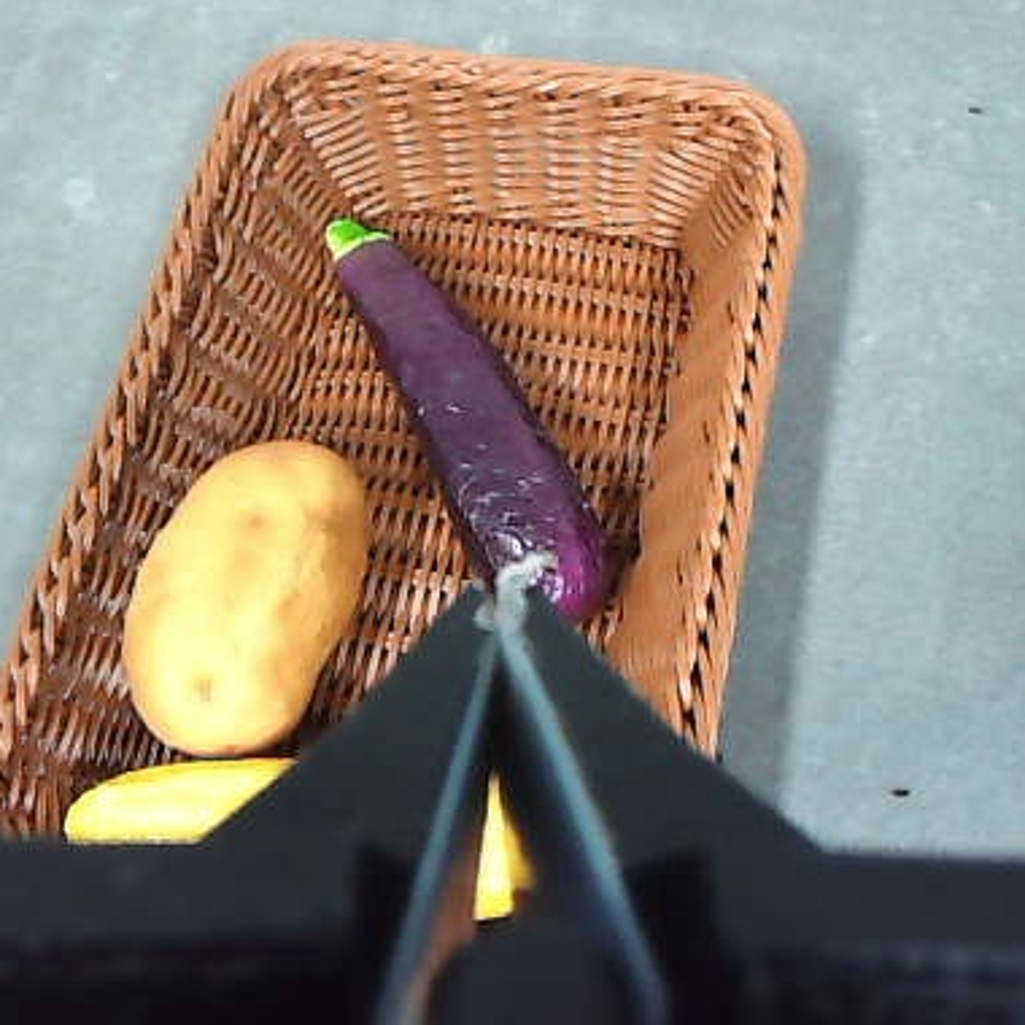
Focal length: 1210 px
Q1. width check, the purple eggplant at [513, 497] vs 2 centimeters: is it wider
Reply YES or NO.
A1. YES

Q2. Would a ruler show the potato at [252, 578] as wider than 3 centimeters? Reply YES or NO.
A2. YES

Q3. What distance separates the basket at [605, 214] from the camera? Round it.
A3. approximately 43 centimeters

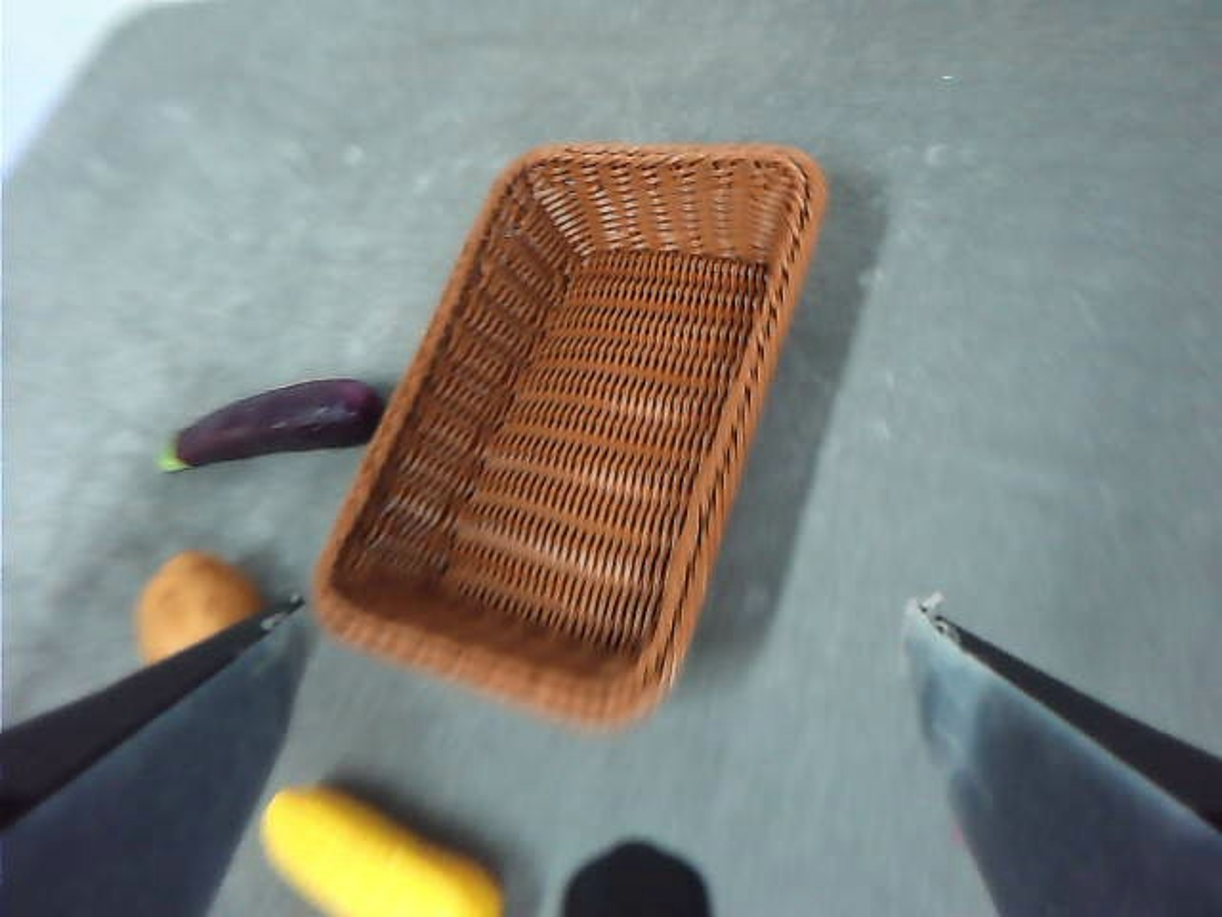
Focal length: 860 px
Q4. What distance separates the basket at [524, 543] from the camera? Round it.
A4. approximately 44 centimeters

